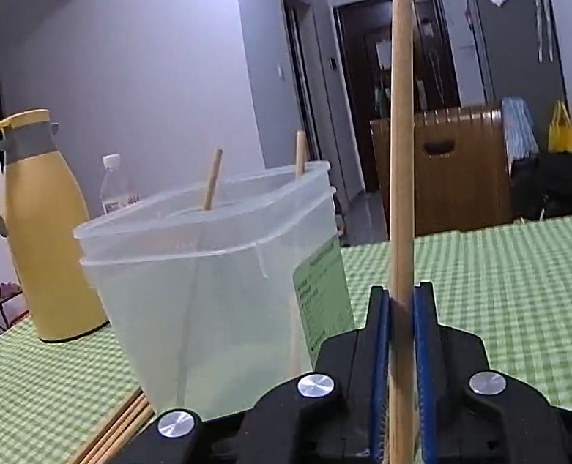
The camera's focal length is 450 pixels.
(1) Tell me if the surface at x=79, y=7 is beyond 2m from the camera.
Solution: Yes.
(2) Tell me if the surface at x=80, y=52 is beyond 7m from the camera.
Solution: No.
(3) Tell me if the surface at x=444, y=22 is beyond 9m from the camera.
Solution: No.
